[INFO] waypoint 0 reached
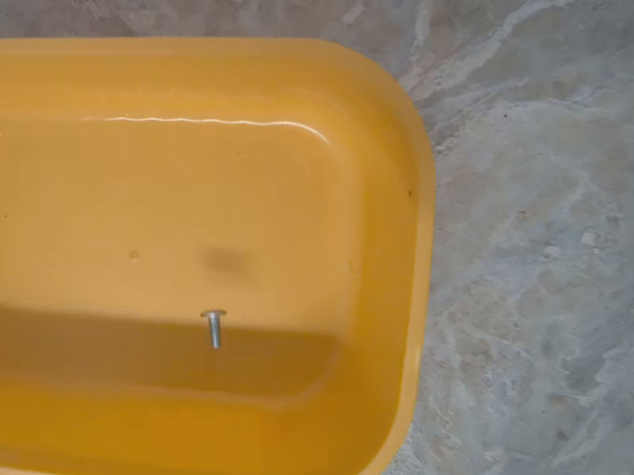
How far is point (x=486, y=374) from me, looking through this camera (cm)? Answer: roughly 25.2 centimetres
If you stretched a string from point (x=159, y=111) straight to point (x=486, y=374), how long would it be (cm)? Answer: roughly 19.9 centimetres
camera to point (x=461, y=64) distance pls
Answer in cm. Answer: roughly 23.8 centimetres
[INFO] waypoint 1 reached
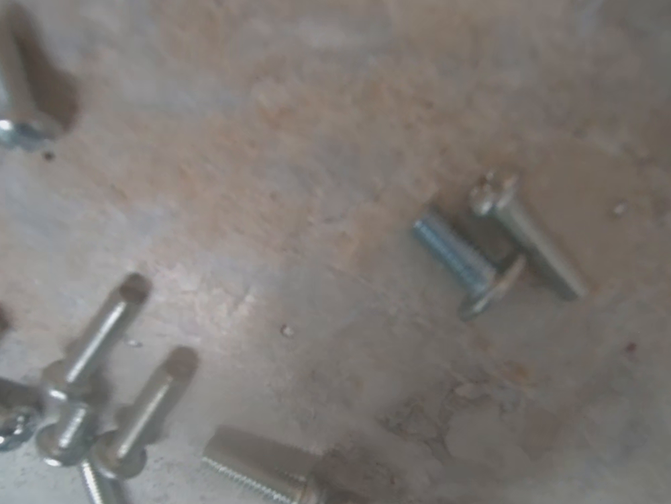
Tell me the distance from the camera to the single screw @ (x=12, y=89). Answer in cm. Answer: roughly 6.5 centimetres
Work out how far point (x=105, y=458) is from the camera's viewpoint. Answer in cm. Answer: roughly 8.8 centimetres
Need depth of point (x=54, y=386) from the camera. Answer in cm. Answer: roughly 8.1 centimetres
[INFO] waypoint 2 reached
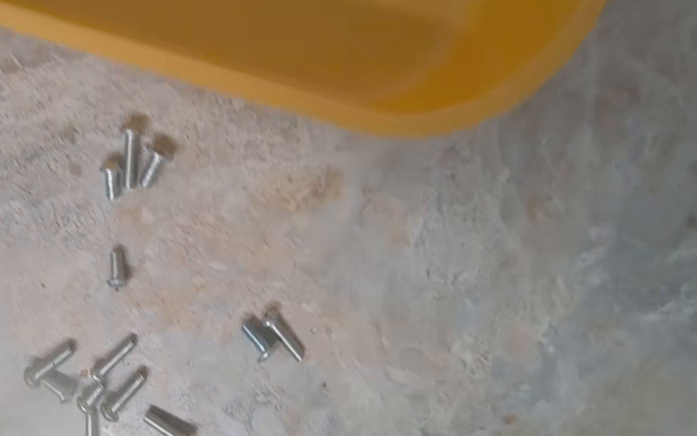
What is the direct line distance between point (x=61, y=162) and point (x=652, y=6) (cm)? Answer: roughly 22.4 centimetres
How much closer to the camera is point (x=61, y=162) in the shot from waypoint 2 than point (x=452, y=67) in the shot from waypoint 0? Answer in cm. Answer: 3.4 centimetres
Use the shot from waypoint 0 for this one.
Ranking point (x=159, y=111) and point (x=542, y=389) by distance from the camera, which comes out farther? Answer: point (x=542, y=389)
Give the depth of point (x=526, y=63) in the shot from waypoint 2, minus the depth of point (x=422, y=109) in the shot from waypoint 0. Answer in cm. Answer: -6.6 centimetres
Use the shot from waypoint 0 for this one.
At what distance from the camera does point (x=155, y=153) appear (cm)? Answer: roughly 21.9 centimetres
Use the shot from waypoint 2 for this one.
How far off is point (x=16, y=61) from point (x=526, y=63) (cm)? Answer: roughly 17.8 centimetres
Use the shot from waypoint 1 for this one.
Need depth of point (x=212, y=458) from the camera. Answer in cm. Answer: roughly 8.3 centimetres
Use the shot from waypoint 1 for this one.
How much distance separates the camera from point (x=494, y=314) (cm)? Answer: roughly 7.2 centimetres
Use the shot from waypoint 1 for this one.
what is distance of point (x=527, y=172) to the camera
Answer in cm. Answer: roughly 6.5 centimetres
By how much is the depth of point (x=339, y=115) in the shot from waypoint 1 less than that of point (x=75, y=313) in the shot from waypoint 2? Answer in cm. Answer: 14.4 centimetres
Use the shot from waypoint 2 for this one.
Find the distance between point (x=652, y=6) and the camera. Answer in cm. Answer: roughly 24.6 centimetres
